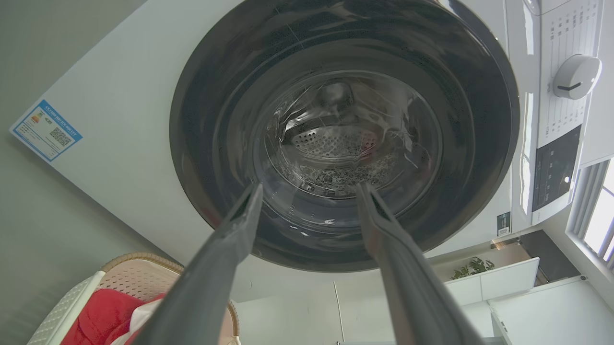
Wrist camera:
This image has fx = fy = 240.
Prompt: I'd like the distance from the camera to pixel <327, 48>.
Response: 248 millimeters.

Prompt: Pixel <351, 42> — depth?
Response: 244 millimeters.

